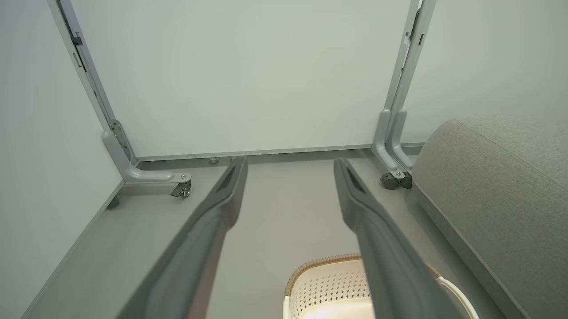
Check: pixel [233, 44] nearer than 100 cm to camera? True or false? True.
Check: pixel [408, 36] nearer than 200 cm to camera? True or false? True.
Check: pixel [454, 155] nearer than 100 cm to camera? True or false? True.
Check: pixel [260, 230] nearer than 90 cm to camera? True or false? True.
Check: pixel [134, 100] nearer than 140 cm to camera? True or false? True.
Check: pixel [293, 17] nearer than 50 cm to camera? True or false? False.
